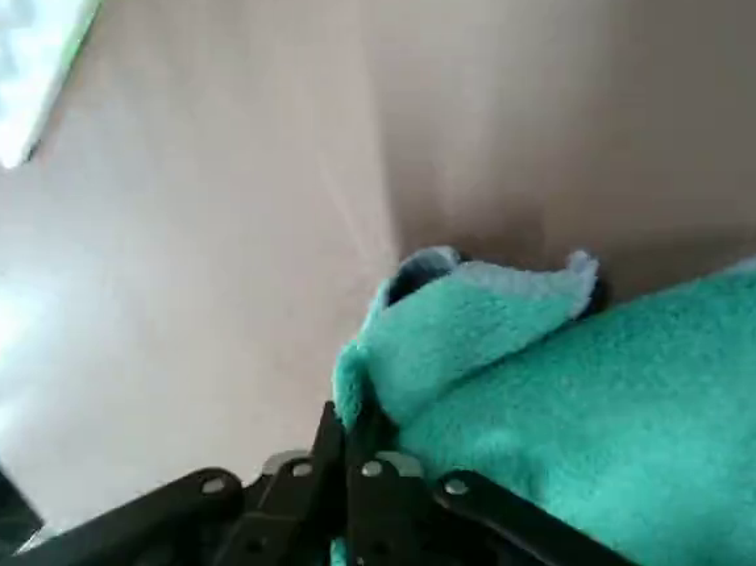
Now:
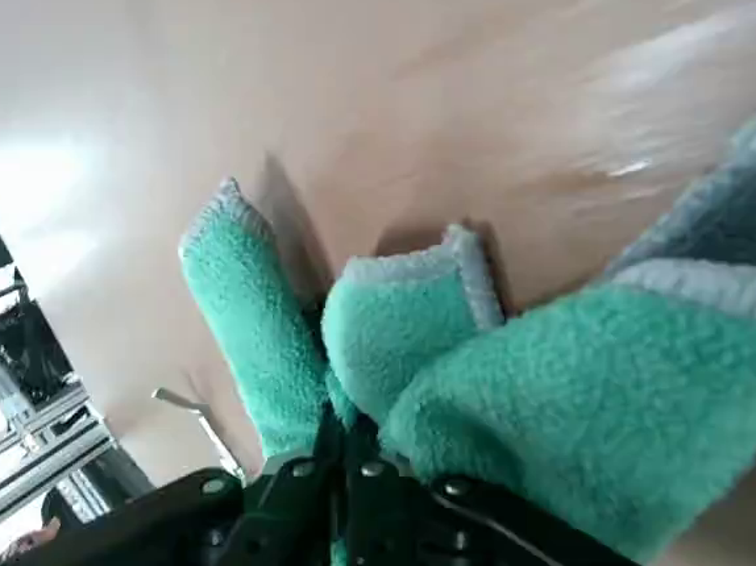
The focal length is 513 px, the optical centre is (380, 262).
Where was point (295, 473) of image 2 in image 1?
on the gripper
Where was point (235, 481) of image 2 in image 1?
on the gripper
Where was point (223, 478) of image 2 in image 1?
on the gripper
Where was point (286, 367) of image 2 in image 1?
hidden
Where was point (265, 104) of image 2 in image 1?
[225, 354]
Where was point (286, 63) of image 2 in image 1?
[234, 339]
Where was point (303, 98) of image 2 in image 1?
[246, 353]
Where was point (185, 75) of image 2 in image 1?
[171, 338]
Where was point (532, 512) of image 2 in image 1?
on the gripper
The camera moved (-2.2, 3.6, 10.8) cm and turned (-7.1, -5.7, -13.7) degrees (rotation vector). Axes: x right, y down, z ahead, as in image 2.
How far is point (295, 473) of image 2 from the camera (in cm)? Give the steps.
In image 1: it moves with the camera, so can't triangulate
Depth by eye ≈ 10.7 cm
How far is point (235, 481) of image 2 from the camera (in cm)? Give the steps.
In image 1: it moves with the camera, so can't triangulate
Depth by eye ≈ 10.8 cm
